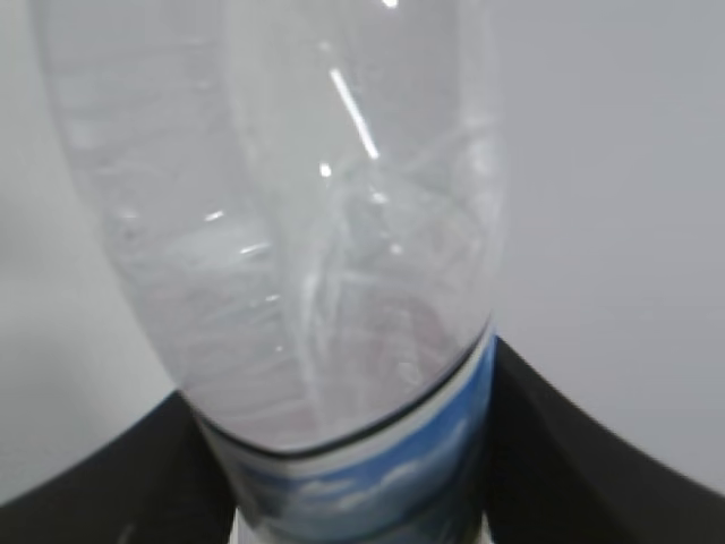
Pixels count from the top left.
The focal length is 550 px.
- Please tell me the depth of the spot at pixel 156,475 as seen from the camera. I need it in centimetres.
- ~7 centimetres
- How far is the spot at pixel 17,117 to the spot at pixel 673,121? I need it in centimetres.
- ~28 centimetres
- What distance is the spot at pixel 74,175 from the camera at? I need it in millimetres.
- ~200 millimetres
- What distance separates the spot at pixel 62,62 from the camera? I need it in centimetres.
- ~20 centimetres
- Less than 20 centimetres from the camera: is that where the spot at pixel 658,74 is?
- No
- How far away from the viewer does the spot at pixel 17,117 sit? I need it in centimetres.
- ~18 centimetres
